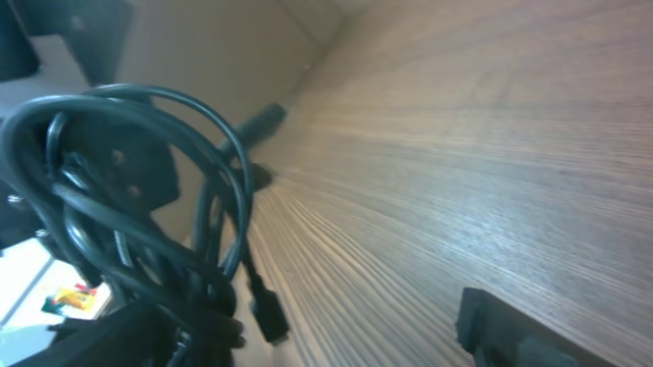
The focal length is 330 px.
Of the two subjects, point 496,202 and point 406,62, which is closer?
point 496,202

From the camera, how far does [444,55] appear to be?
1.368ft

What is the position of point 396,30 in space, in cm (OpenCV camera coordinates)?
(12.9, -26.9, 57.8)

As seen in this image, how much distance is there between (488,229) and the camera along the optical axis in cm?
23.8

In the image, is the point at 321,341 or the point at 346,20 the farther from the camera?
the point at 346,20

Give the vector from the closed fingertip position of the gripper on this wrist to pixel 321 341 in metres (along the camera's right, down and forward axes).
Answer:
(-0.001, 0.107, 0.202)

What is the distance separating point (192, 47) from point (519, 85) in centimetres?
71.7

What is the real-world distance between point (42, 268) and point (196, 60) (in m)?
1.990

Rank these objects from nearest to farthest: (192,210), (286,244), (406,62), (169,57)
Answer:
(286,244) → (406,62) → (169,57) → (192,210)

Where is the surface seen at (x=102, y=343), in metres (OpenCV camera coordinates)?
(-0.042, 0.030, 0.062)

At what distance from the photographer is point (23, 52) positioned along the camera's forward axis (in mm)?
141

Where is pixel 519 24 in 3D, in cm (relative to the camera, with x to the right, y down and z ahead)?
(20.4, -16.4, 34.0)

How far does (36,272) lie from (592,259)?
2612 millimetres

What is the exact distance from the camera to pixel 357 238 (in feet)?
1.115

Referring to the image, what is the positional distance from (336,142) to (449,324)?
1.093 feet

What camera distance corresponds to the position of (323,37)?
888 mm

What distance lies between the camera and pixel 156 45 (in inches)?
29.27

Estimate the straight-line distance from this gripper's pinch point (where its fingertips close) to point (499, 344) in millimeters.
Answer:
45

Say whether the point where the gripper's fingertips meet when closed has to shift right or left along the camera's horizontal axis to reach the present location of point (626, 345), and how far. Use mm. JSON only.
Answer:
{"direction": "right", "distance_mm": 142}

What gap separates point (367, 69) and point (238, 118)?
15.55 inches

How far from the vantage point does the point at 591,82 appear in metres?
0.243

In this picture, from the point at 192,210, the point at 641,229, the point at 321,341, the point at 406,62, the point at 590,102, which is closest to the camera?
the point at 641,229

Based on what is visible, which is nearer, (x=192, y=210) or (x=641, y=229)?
(x=641, y=229)

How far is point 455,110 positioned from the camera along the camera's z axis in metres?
0.339

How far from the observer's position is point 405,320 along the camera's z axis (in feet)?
0.808

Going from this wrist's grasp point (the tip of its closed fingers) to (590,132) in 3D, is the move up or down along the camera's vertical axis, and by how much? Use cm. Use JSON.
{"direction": "up", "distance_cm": 6.9}

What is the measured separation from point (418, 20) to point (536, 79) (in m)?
0.303
